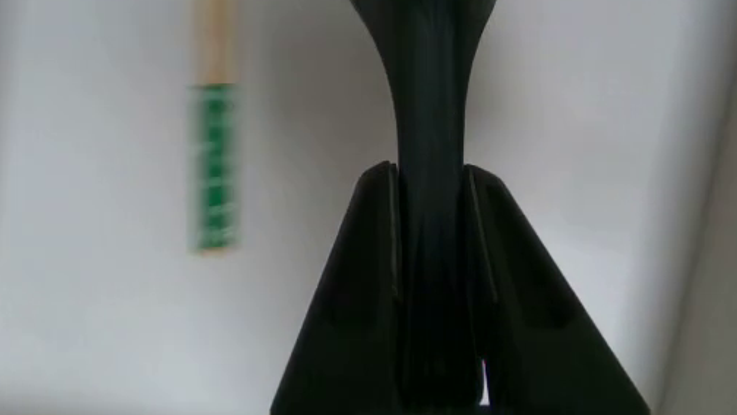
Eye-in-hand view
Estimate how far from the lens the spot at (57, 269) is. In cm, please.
23.9cm
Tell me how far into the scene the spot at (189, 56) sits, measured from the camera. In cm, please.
22.6cm
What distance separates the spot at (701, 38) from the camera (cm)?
21.7cm
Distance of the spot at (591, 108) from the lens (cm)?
22.9cm
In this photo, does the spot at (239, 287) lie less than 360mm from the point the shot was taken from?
yes
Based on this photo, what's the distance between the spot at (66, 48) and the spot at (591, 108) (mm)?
249mm
